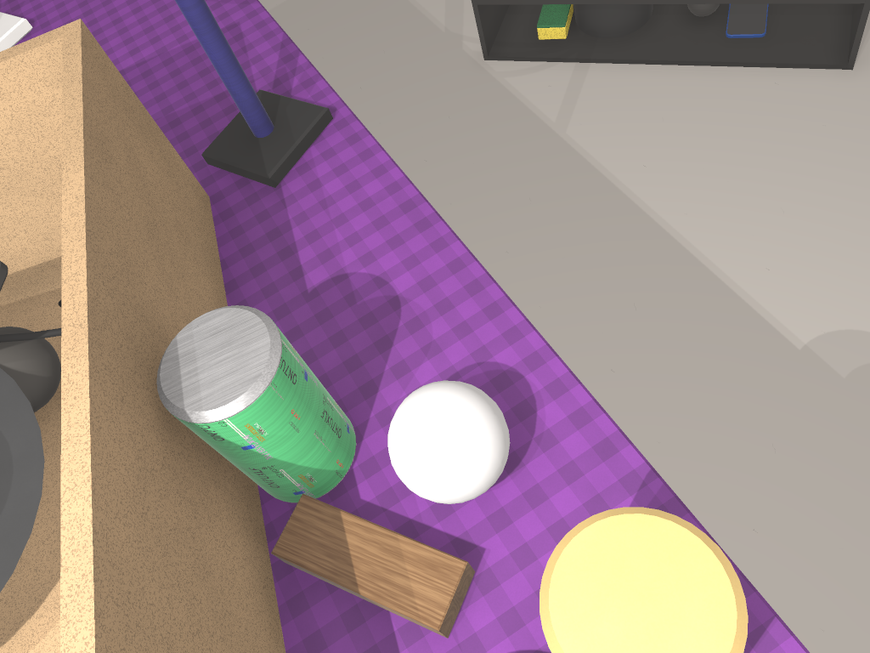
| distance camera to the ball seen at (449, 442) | 373 mm |
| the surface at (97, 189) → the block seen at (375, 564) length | 247 mm |
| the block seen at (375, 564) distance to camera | 391 mm |
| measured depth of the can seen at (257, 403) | 349 mm |
